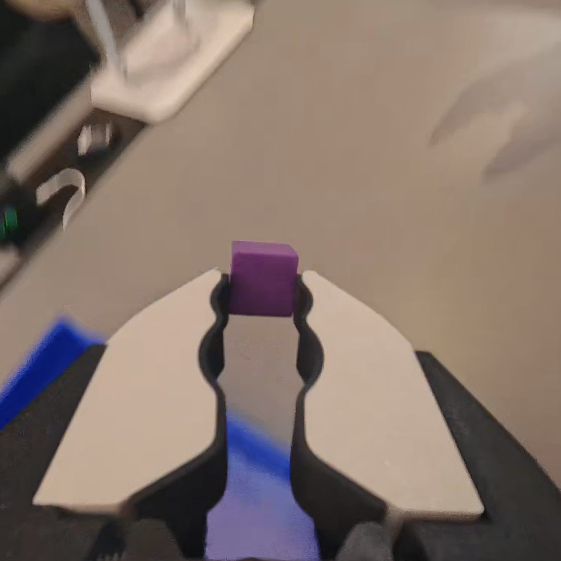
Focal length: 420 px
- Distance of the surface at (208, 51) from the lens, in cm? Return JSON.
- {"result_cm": 60.1}
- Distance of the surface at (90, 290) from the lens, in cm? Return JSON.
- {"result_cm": 43.3}
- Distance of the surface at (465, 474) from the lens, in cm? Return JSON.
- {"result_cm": 6.8}
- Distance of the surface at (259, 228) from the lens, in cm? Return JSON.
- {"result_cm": 42.7}
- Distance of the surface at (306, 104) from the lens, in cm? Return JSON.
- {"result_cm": 50.8}
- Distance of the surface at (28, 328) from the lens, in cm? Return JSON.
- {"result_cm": 42.4}
